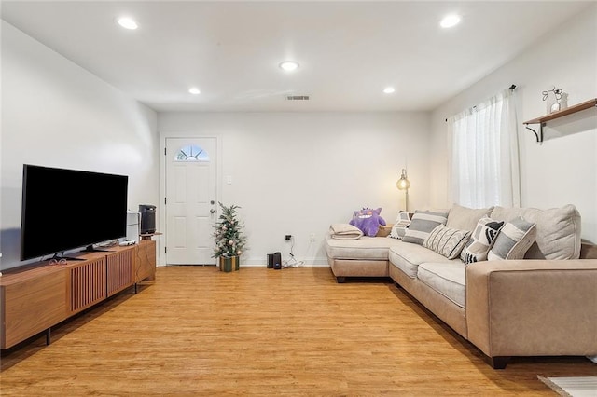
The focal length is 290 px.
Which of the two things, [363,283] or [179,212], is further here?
[179,212]

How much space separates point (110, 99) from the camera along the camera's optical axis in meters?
3.58

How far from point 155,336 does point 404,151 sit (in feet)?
14.0

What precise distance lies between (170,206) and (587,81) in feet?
16.6

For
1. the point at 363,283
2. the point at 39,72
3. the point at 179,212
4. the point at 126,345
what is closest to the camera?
the point at 126,345

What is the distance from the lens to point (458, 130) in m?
3.89

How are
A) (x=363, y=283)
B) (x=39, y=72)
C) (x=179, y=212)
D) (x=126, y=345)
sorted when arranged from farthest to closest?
(x=179, y=212) > (x=363, y=283) > (x=39, y=72) > (x=126, y=345)

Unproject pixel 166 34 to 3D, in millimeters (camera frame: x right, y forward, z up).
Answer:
(-1107, 2455, 1380)

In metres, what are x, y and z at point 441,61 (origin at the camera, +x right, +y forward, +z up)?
(1.46, 2.98, 1.40)

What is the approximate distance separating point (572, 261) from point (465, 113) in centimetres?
240

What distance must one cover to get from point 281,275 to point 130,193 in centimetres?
235

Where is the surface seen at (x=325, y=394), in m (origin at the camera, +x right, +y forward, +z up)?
(0.15, 1.62, -1.08)

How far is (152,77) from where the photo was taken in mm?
3365

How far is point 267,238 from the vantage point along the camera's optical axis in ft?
15.7

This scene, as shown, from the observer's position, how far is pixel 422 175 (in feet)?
15.9

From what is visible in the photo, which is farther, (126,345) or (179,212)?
(179,212)

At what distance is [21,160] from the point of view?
2.42 meters

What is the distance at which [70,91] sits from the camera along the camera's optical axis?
2949mm

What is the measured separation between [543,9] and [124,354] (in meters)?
3.93

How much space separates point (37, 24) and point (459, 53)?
144 inches

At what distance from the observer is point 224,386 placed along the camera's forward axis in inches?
66.9

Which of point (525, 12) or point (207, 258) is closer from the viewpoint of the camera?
point (525, 12)

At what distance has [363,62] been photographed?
3018 millimetres
